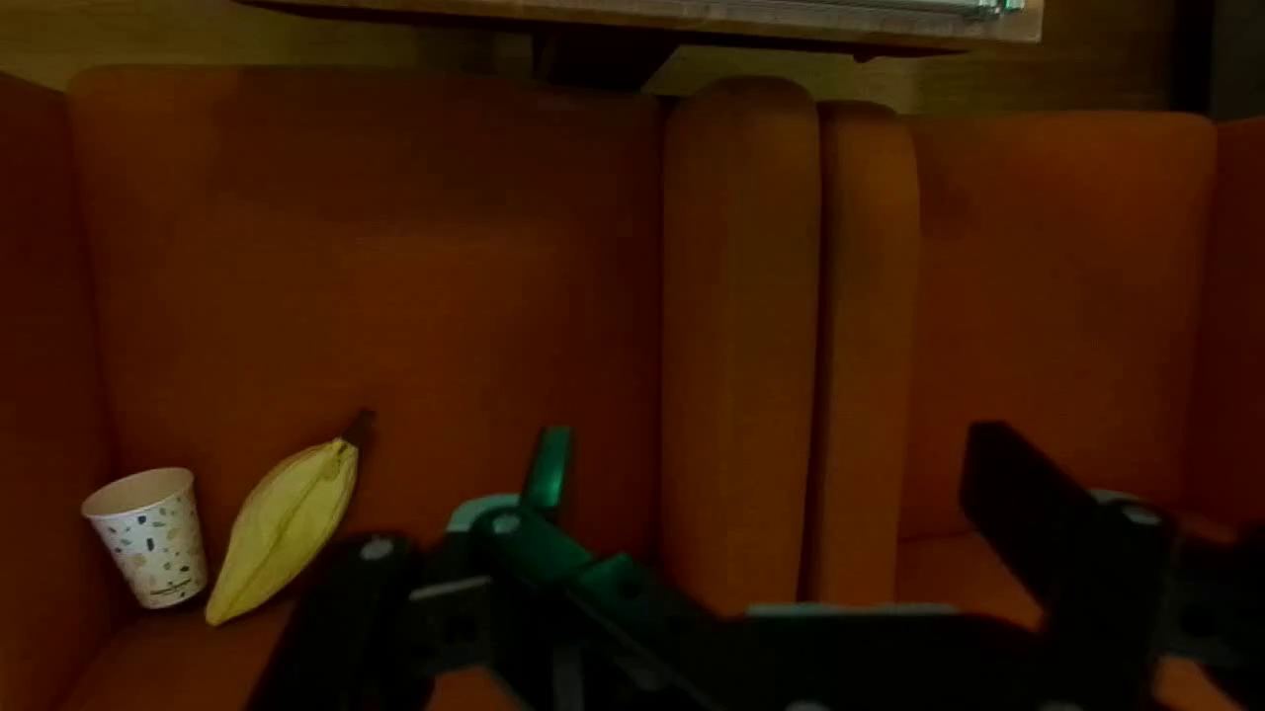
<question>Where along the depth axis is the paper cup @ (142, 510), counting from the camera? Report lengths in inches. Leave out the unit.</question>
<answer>26.3</answer>
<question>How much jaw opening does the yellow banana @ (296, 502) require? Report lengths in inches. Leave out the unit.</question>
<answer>3.5</answer>
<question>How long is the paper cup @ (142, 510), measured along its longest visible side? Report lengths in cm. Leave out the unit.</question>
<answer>13.2</answer>
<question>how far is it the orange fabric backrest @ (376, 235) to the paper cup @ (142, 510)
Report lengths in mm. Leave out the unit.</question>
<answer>332</answer>
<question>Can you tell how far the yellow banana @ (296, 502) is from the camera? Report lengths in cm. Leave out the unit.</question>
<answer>72.0</answer>
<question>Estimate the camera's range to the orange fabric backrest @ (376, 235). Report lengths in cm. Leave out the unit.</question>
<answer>72.6</answer>
